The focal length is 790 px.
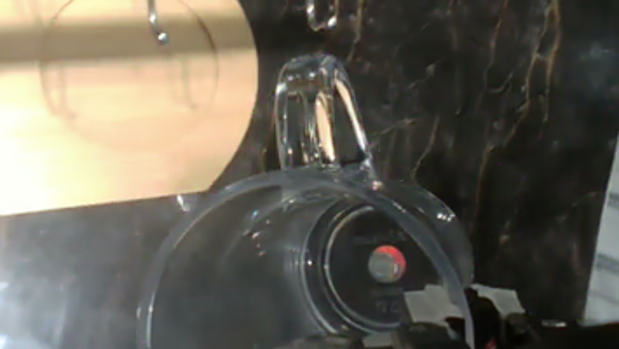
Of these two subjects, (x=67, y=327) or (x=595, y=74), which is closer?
(x=67, y=327)

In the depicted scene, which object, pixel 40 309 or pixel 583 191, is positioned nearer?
pixel 40 309

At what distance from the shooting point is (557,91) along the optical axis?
0.55m

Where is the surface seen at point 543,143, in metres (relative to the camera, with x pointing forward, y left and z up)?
(0.540, -0.160, 0.021)

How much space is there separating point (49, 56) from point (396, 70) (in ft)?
0.70

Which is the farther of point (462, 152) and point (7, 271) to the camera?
point (462, 152)

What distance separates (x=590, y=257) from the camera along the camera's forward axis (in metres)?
0.54

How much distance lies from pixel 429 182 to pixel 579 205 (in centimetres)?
11.6

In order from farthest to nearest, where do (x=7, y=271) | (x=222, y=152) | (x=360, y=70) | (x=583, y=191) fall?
(x=583, y=191), (x=360, y=70), (x=222, y=152), (x=7, y=271)

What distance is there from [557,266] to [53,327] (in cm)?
32.1

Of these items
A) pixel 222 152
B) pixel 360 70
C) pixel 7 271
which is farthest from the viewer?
pixel 360 70

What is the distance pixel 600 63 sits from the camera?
1.851 feet

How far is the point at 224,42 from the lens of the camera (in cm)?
46.3

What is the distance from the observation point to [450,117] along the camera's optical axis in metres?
0.52

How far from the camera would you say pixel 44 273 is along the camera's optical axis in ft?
1.41

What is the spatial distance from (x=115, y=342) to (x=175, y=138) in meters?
0.12

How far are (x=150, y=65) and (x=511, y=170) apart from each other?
247 mm

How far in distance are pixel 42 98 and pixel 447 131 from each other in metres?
0.25

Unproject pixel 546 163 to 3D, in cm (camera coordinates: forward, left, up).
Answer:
(53.9, -16.2, 0.8)

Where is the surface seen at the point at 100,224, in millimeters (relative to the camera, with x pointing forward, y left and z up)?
(441, 116, -27)

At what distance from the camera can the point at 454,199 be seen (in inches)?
20.19

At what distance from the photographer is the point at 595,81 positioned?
56.1cm

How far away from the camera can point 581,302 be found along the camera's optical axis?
1.761 feet
